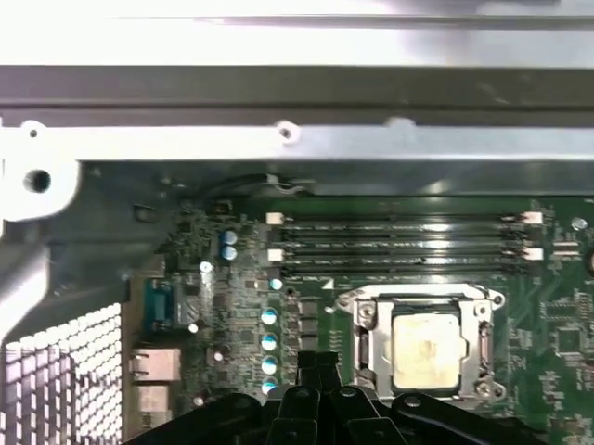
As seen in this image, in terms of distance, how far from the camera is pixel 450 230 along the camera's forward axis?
0.221 m

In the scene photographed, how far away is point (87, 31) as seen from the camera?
245mm

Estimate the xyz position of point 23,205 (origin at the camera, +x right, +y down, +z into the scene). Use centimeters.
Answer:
(-5.5, -0.4, 7.4)

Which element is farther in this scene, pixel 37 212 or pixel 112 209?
pixel 112 209

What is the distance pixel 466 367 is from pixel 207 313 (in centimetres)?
15.6

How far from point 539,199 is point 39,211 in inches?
9.96

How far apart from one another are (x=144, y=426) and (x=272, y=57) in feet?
0.787

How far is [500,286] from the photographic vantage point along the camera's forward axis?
0.223m

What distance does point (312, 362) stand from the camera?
0.148 meters

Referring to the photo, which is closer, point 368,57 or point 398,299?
point 398,299

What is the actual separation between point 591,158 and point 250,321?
0.602ft

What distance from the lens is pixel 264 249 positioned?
21.7cm

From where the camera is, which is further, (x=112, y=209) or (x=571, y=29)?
(x=571, y=29)

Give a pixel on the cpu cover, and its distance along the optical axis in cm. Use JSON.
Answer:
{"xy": [422, 298], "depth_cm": 21.9}

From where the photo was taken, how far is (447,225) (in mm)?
222

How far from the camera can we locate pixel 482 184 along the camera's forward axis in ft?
0.641

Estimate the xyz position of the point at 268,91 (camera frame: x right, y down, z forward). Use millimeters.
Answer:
(-5, -27, 73)

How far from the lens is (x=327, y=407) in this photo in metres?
0.113
